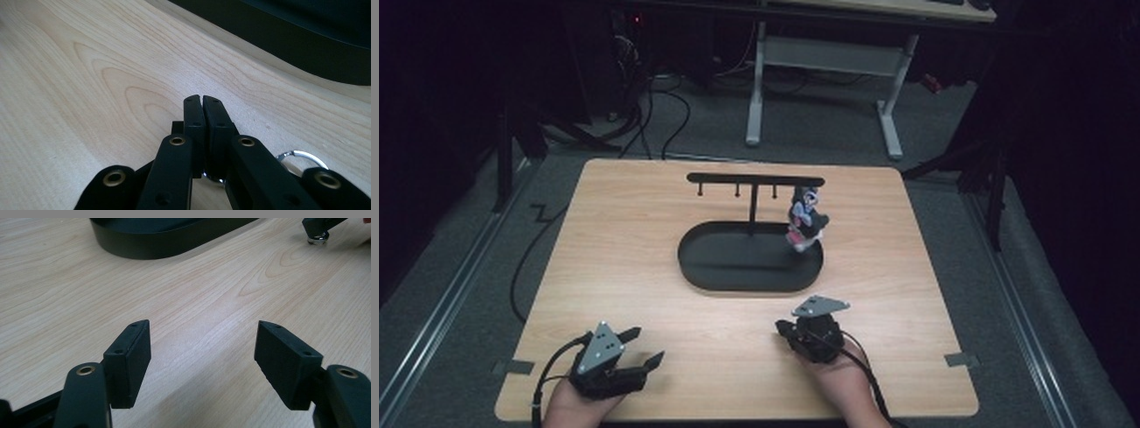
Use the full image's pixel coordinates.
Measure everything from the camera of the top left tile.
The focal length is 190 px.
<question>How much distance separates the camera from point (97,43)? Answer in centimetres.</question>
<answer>16.6 centimetres</answer>
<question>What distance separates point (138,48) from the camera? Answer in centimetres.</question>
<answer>15.9 centimetres</answer>
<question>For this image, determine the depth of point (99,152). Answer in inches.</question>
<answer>4.7 inches</answer>
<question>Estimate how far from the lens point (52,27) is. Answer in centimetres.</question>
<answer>18.2 centimetres</answer>
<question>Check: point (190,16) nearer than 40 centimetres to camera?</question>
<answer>yes</answer>
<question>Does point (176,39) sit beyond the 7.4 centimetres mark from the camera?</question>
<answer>yes</answer>
